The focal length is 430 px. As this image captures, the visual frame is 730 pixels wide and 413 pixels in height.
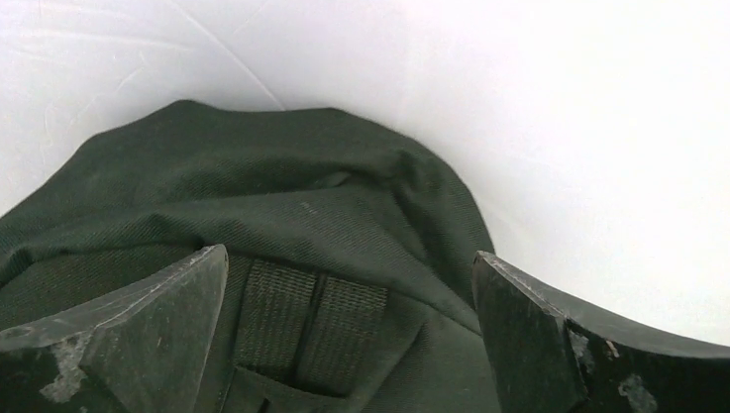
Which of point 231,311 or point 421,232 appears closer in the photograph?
point 231,311

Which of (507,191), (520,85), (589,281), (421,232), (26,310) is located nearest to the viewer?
(26,310)

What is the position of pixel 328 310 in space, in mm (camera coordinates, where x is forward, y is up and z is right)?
(183, -45, -16)

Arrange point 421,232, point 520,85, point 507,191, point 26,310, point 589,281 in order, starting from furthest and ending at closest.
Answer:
1. point 589,281
2. point 507,191
3. point 421,232
4. point 520,85
5. point 26,310

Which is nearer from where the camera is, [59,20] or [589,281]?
[59,20]

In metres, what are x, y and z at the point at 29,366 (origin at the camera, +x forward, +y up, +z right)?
(0.060, -0.023, -0.048)

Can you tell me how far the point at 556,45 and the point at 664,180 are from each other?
0.11 metres

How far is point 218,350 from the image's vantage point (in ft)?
0.61

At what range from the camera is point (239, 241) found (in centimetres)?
17.4

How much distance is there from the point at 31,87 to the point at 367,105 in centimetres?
19.7

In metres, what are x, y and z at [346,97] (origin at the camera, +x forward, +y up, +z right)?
(0.211, 0.053, -0.009)

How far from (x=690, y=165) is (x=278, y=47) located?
0.21m

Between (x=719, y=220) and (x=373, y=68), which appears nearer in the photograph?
(x=373, y=68)

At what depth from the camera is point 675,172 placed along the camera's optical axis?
220 mm

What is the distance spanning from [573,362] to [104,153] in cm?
20.8

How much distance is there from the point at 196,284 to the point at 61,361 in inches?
2.27

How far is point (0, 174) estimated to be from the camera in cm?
33.4

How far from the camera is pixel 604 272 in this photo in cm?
30.6

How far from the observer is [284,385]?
18.9 cm

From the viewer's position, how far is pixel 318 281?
0.592 ft

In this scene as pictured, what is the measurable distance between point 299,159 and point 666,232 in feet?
0.73

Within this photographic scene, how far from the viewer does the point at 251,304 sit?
18.0 cm

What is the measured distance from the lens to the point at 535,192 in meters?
0.25
